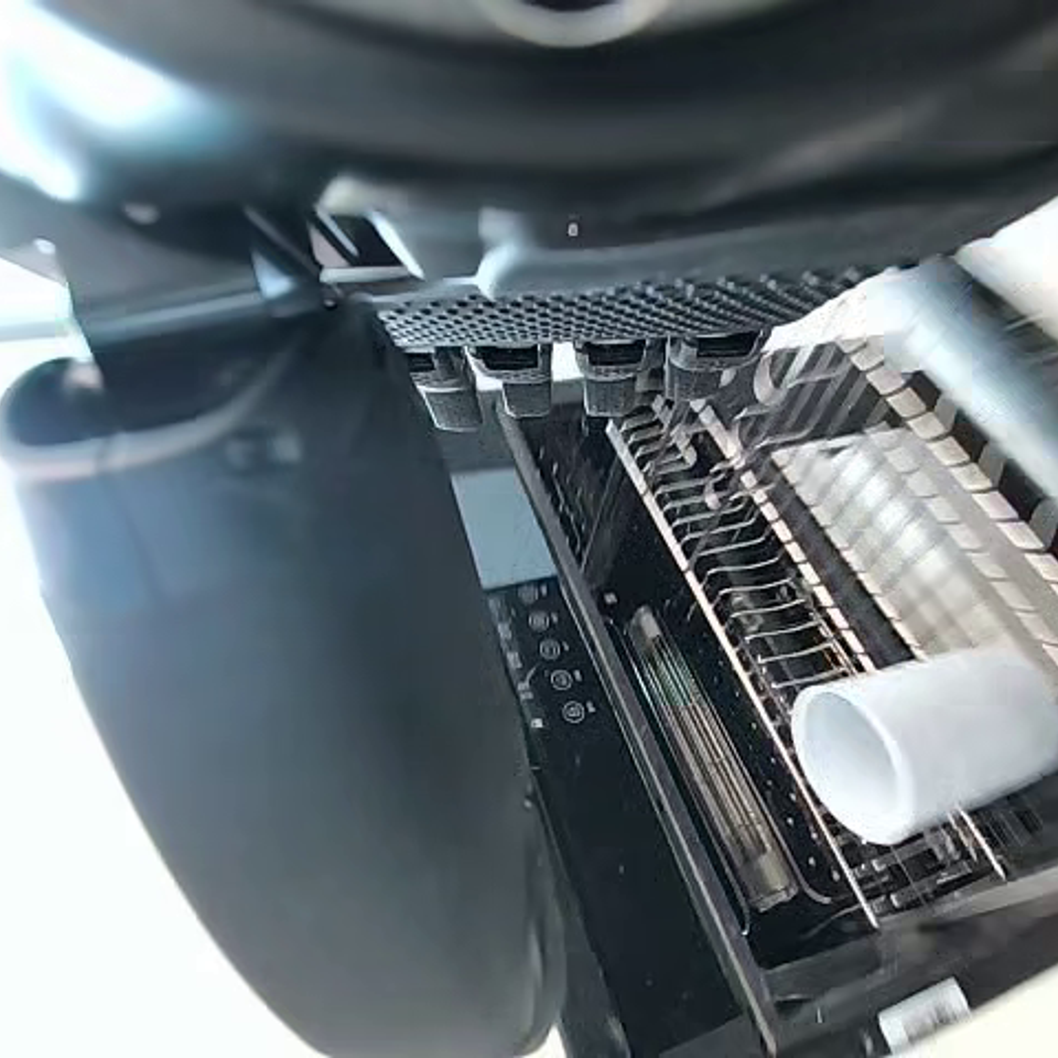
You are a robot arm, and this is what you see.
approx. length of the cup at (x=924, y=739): 14.7 centimeters.
